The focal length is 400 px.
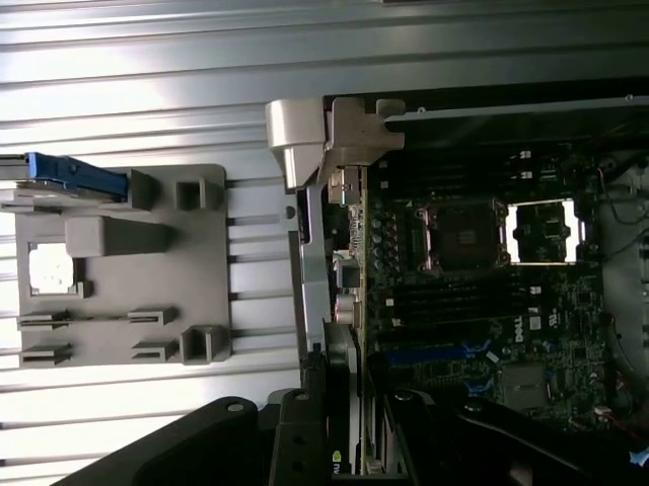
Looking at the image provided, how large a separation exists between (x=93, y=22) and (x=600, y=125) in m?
0.498

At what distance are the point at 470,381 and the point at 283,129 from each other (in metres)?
0.320

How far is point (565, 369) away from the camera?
0.415m

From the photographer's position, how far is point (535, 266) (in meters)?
0.412

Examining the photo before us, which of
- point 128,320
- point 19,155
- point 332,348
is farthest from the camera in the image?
point 128,320

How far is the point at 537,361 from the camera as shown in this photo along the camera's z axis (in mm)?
407

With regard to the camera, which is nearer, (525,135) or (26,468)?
(525,135)

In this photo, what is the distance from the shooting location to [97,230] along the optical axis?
0.276 meters

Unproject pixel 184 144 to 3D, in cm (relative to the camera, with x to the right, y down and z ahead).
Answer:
(-14.8, -11.0, 42.1)

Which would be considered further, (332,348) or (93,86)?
(93,86)

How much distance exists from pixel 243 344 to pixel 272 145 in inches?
9.59

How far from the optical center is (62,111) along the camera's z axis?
41.9 centimetres

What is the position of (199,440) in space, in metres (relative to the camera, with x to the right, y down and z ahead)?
(-0.027, 0.042, 0.086)

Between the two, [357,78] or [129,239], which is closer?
[129,239]

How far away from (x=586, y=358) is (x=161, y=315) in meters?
0.441

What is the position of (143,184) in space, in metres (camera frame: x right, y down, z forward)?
(-0.180, -0.063, 0.398)

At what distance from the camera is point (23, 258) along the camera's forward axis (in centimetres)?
41.2

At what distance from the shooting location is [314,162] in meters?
0.257

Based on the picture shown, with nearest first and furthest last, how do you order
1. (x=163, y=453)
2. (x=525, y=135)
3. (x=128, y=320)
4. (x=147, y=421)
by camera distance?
1. (x=163, y=453)
2. (x=525, y=135)
3. (x=128, y=320)
4. (x=147, y=421)

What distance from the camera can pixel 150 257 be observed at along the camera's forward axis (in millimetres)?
417

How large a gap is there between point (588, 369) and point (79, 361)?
538mm

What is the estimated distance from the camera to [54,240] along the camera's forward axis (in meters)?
0.404

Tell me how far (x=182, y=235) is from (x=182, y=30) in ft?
0.711
